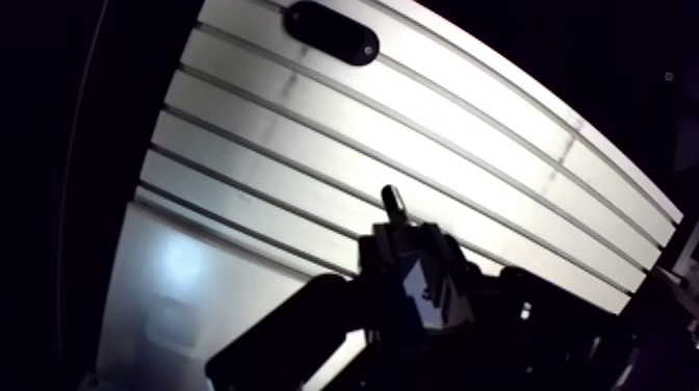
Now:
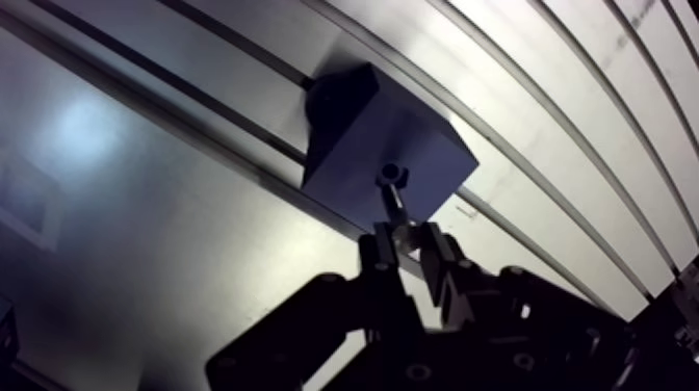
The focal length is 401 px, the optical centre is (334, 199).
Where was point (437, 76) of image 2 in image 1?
[444, 228]
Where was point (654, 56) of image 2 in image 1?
[577, 174]
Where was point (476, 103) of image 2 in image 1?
[468, 236]
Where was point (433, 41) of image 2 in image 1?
[440, 210]
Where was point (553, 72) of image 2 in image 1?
[511, 207]
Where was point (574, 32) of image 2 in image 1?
[521, 181]
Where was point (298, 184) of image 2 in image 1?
hidden
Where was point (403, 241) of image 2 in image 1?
moved
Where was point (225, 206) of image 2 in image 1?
hidden
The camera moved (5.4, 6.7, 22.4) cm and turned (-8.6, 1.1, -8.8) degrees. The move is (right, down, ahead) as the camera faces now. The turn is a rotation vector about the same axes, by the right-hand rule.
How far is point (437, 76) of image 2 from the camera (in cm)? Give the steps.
Match in image 1: (444, 228)
Lens distortion: too large to triangulate
Depth ≈ 26.0 cm
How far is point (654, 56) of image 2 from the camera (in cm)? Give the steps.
Match in image 1: (577, 174)
Lens distortion: too large to triangulate
Depth ≈ 23.9 cm
